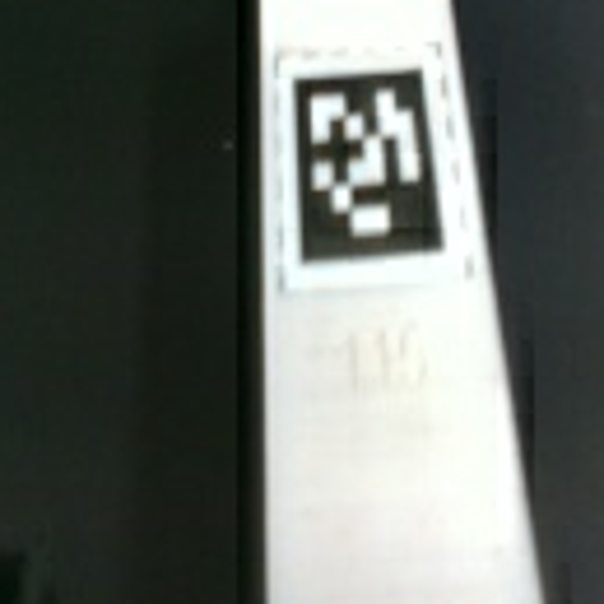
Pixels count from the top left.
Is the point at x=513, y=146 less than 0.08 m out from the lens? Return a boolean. False
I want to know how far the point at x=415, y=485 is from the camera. That's 8.9 cm.
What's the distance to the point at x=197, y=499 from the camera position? Estimated at 12.3 cm.
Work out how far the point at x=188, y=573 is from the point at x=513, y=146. I'd say 7.8 cm.
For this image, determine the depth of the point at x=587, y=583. 11.6 cm from the camera.
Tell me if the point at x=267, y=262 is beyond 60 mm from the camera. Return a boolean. True
